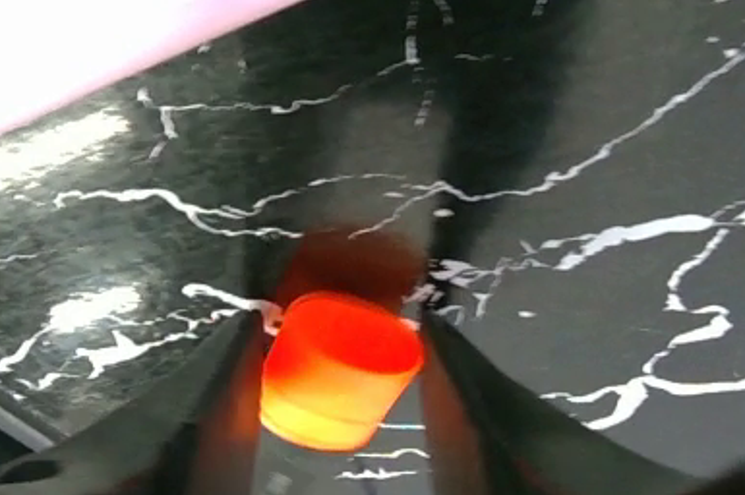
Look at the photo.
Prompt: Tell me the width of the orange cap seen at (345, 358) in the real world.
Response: 2.4 cm.

